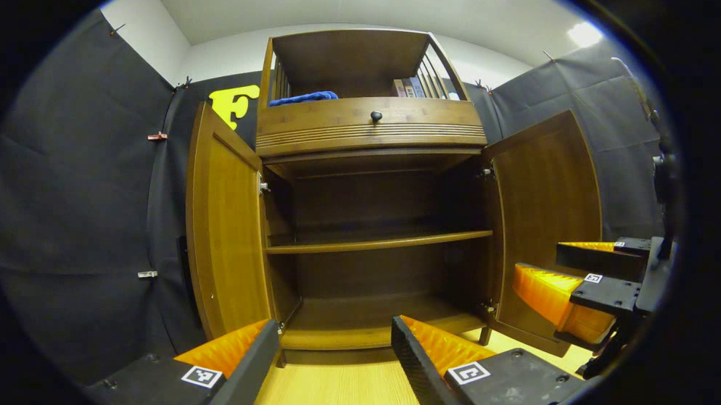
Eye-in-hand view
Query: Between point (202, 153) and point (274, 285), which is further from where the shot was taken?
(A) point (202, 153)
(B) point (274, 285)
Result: B
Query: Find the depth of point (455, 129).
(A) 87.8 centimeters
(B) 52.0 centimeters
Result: B
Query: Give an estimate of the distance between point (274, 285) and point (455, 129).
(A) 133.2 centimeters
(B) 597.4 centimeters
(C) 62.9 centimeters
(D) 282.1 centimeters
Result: C
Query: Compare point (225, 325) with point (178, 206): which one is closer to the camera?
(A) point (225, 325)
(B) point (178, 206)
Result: A
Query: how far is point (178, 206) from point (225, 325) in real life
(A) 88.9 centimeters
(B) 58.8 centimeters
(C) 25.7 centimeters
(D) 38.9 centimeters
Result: A
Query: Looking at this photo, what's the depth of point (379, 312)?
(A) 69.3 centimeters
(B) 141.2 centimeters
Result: A
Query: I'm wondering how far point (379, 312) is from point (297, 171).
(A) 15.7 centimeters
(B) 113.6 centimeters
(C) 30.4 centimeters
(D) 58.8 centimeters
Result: D
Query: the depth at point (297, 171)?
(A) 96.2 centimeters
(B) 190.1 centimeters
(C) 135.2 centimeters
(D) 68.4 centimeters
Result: D
